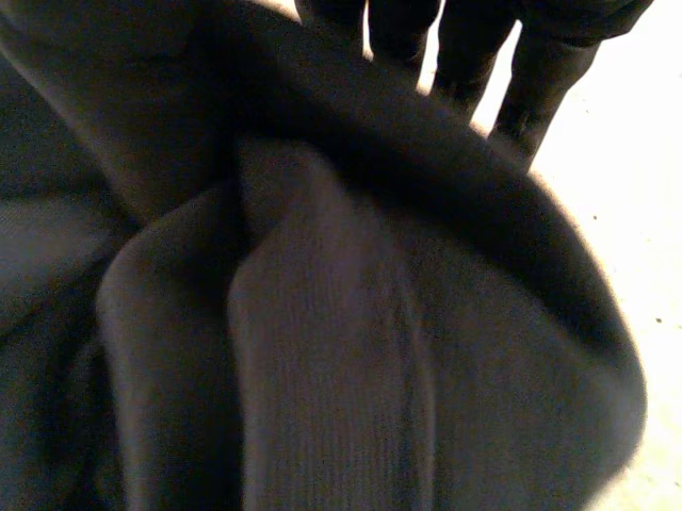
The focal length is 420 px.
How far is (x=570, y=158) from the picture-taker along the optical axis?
0.52 meters

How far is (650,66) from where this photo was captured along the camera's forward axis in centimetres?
52.4

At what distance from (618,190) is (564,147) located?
0.264ft

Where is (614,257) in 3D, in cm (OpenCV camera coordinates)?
(31.9, 0.6, 48.0)

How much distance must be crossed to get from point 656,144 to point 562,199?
13.1 cm

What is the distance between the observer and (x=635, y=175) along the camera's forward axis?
497 millimetres

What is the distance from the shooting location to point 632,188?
0.49m

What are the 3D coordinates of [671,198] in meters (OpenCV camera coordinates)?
(0.389, -0.062, 0.483)

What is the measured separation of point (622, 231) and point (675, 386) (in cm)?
17.5

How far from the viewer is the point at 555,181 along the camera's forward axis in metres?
0.51

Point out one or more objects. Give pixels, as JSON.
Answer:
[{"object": "black garment", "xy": [320, 320]}]

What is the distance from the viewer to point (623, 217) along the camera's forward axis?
48.8 centimetres

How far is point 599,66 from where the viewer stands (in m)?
0.54

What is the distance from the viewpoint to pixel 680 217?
1.564ft
